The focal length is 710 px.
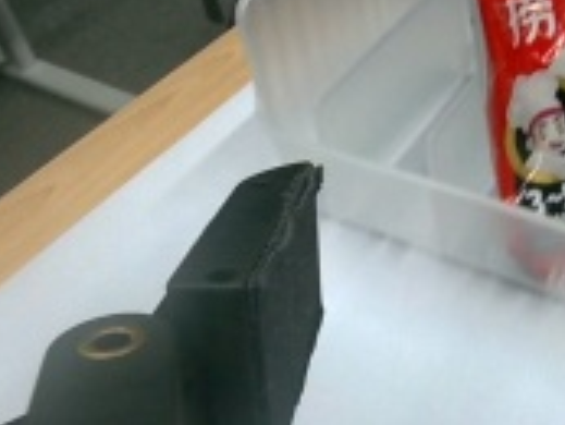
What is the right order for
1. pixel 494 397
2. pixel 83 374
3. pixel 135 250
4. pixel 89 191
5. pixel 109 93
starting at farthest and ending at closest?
1. pixel 109 93
2. pixel 89 191
3. pixel 135 250
4. pixel 494 397
5. pixel 83 374

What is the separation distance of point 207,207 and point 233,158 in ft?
0.116

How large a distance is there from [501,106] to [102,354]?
20.3cm

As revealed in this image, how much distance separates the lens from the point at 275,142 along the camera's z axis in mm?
297

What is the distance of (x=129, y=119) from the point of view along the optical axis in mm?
445

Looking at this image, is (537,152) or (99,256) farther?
(99,256)

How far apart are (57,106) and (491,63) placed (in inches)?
60.67

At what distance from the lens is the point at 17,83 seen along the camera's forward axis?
5.806 feet

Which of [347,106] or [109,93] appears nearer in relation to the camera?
[347,106]

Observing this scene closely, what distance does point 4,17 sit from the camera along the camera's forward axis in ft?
5.529

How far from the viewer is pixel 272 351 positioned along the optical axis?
0.276 ft

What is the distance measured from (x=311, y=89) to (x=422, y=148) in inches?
2.50

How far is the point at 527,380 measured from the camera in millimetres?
241

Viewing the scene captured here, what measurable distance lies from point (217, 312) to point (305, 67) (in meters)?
0.241

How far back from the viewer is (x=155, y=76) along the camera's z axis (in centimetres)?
169.7

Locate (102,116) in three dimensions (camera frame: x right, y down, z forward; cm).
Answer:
(-36.5, -20.1, 160.6)

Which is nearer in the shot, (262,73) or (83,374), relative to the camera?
(83,374)

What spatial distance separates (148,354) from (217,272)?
0.47 inches

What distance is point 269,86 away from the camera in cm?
29.3

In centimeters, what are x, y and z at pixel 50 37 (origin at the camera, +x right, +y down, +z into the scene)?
(-55.2, -42.7, 190.8)

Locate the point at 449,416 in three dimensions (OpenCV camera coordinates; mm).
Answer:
(58, 71, 238)

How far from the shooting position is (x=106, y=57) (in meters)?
1.796

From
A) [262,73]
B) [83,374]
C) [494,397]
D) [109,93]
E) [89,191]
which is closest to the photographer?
[83,374]
